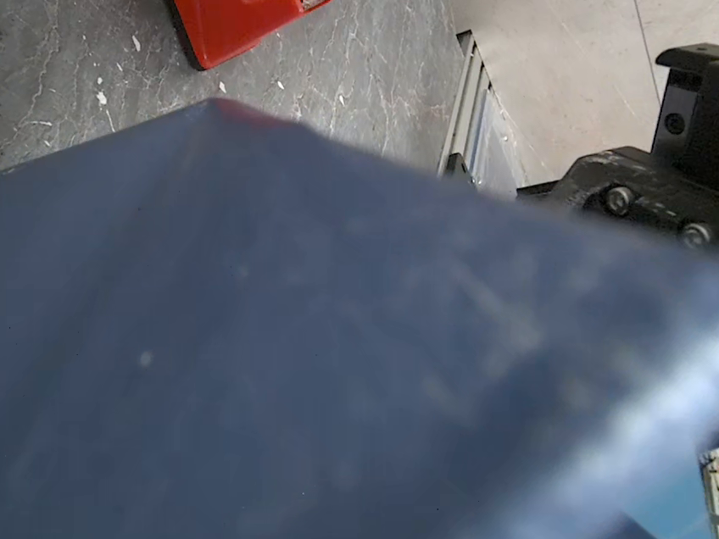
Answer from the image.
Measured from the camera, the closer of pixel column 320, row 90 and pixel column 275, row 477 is pixel column 275, row 477.
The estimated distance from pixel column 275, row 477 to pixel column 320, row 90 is 0.365 metres.
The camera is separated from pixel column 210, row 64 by 0.277 metres.
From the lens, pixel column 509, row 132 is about 0.852 metres away.
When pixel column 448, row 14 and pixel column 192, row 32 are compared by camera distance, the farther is pixel column 448, row 14.
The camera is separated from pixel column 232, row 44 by 0.268 metres.
